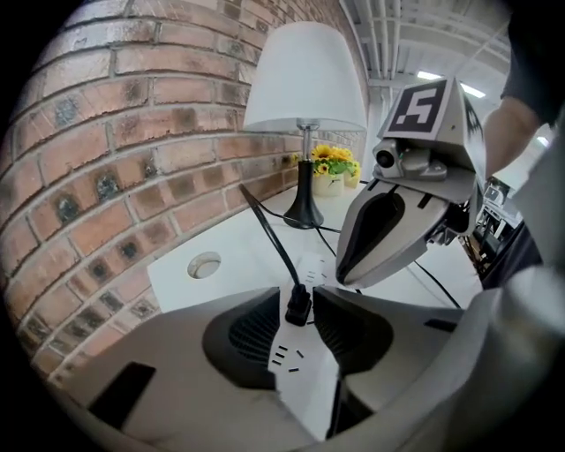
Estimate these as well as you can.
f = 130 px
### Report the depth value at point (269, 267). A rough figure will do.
19 cm

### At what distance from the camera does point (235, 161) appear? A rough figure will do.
28 cm

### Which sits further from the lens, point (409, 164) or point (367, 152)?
Point (367, 152)

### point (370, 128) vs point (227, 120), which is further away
Point (370, 128)

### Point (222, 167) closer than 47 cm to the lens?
Yes

